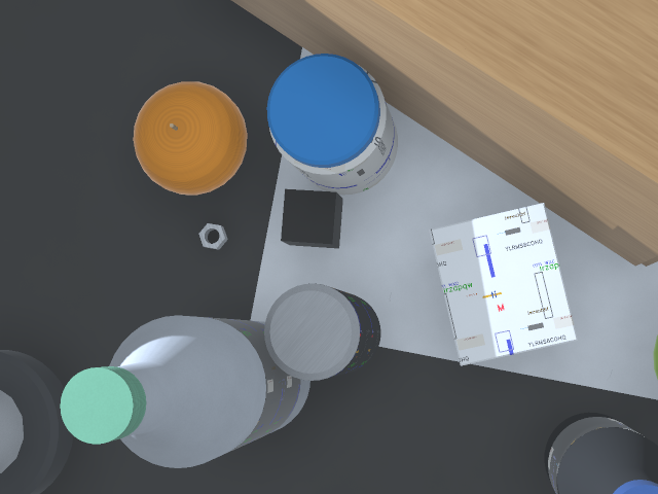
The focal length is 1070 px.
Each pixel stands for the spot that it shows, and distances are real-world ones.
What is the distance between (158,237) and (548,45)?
1.181 feet

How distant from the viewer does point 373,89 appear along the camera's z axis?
1.992ft

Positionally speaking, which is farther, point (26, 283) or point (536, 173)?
point (26, 283)

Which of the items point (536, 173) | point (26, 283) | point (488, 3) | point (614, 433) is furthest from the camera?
point (26, 283)

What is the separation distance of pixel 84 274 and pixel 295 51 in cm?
21.2

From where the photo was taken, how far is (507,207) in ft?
2.315

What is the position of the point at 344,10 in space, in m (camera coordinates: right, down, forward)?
(0.008, -0.116, 0.528)

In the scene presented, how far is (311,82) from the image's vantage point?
0.611 metres

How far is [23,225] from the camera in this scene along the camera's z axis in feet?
2.467

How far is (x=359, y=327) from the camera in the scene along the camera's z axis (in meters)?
0.582

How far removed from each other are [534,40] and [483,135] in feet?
0.481

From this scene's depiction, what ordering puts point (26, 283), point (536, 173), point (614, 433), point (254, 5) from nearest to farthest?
point (614, 433)
point (536, 173)
point (254, 5)
point (26, 283)

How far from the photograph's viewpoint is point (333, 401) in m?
0.711

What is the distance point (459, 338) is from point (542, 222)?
0.253ft

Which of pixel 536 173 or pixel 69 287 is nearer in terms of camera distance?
pixel 536 173

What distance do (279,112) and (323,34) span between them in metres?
0.058

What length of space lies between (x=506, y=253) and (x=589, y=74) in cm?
14.9

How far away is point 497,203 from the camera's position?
0.707 metres

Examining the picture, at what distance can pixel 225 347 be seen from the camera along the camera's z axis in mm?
526

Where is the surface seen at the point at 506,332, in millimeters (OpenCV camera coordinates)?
(96, 46, 577)

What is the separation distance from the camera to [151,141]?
2.218 feet

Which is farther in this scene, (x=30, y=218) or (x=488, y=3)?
(x=30, y=218)

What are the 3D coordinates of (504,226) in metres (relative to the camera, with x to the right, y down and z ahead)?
(0.095, -0.011, 0.582)
